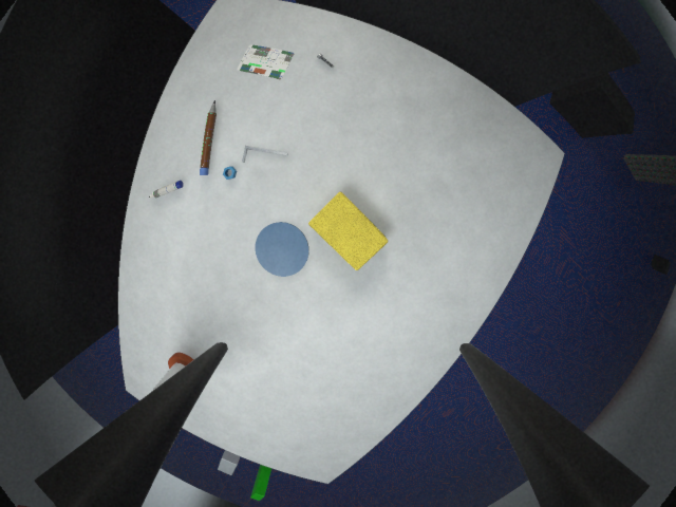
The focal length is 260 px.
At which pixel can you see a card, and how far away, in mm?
(265, 61), 321 mm

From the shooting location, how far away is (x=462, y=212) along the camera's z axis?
1.228ft

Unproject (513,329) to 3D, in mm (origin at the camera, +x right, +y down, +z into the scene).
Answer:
(1100, 472, 1284)

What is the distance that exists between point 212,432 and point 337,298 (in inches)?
23.46

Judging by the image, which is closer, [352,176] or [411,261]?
[352,176]

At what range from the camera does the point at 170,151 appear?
36.4 centimetres

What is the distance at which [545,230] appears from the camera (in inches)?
44.09

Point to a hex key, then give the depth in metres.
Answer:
[261,150], 0.358 metres

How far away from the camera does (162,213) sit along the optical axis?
39.4 centimetres

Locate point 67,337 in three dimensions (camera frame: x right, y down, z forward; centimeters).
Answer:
(-88.4, 27.4, 45.7)

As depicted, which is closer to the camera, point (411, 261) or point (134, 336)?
point (411, 261)

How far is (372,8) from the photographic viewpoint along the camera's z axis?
460 millimetres

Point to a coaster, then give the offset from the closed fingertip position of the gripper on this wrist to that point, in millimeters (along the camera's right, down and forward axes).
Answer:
(282, 249), offset (-90, -49, 294)

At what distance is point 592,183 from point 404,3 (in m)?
1.613

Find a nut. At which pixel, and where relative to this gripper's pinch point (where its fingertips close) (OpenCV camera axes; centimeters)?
[226,172], offset (-18.1, -17.3, 26.4)

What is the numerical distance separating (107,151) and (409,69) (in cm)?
75.0

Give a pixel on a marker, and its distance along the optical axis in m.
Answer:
[208,141], 0.347 m

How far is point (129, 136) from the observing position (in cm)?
50.7

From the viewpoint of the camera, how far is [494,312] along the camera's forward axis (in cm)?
125.7

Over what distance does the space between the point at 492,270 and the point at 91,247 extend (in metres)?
1.037

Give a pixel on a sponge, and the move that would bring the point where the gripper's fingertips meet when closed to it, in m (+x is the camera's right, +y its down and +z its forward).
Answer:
[348,231], offset (0.012, -0.074, 0.253)

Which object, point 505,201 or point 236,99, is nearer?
point 236,99

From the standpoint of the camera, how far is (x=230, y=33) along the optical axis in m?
0.304
